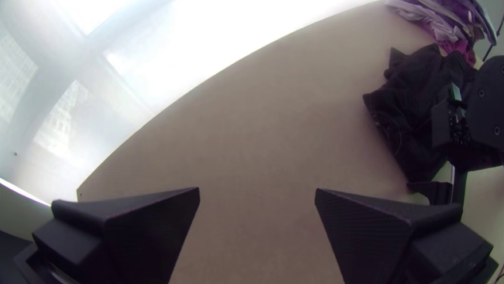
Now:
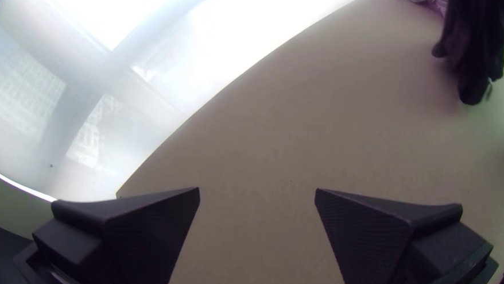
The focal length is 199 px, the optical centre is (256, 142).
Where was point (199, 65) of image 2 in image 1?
[174, 59]
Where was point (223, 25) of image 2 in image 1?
[205, 19]
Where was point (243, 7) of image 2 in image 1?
[229, 2]
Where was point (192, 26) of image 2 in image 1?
[172, 16]
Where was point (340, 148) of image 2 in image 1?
[315, 164]
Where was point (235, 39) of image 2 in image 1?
[216, 35]
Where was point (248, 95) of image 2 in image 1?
[221, 97]
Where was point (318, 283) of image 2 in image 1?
out of view
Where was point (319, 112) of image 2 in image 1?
[296, 124]
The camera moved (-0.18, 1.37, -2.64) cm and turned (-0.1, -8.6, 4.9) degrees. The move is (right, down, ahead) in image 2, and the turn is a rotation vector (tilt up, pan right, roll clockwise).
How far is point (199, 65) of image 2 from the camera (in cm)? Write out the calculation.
In image 1: (174, 59)
Lens distortion: too large to triangulate
Estimated depth ≈ 48.0 cm
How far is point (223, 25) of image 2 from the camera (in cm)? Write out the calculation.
In image 1: (205, 19)
Lens distortion: too large to triangulate
Estimated depth ≈ 43.0 cm
